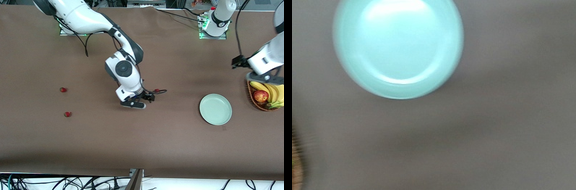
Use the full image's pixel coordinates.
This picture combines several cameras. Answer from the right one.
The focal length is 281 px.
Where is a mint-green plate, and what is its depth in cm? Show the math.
Position in the image: (398, 33)
Edges: (332, 34), (463, 34)
Apparent span = 463 - 332 = 131 px
Physical span ≈ 20.9 cm
Distance from the camera = focal length × physical span / apparent span = 281 × 20.9 / 131 = 44.8 cm
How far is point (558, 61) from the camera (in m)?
0.48
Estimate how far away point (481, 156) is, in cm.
53.7
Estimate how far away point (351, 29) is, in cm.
45.4
